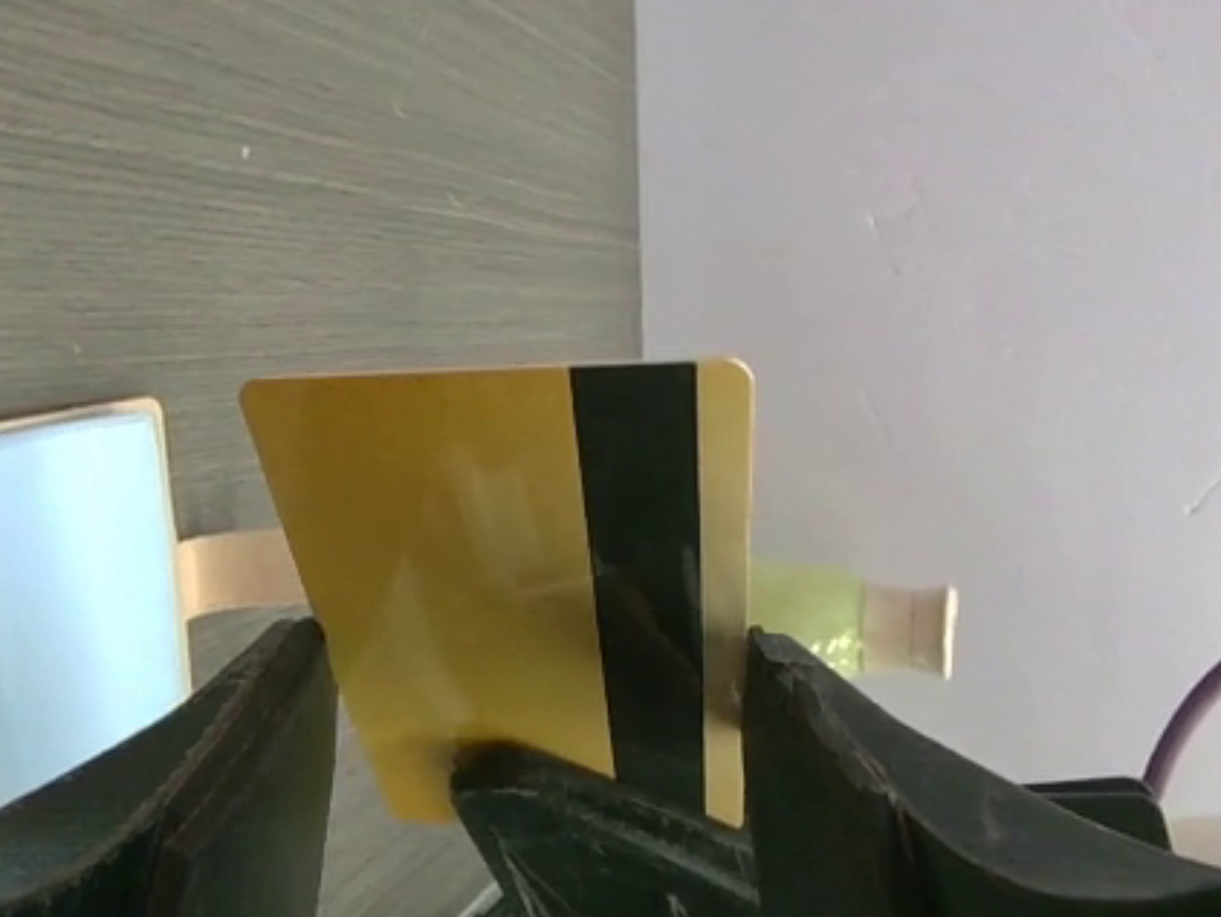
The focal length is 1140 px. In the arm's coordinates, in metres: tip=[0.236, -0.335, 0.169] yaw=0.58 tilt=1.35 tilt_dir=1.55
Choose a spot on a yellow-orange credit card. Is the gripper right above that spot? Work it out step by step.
Yellow-orange credit card: pixel (519, 539)
Where the gripper would land: (538, 663)
Error right in the image ≈ -0.011 m
Error up in the image ≈ 0.016 m
Image right, in the arm's axes = (cos(yaw), sin(yaw)) = (cos(0.58), sin(0.58)) = (0.836, 0.548)
Image up, in the arm's axes = (-sin(yaw), cos(yaw)) = (-0.548, 0.836)
Move = error right × image right + error up × image up = -0.011 × (0.836, 0.548) + 0.016 × (-0.548, 0.836) = (-0.018, 0.007) m
Goal = tip + move = (0.236, -0.335) + (-0.018, 0.007) = (0.218, -0.328) m
Distance to move = √((-0.018)² + 0.007²) = 0.019 m
Lined up (within 0.02 m)? 0.019 < 0.02, so yes
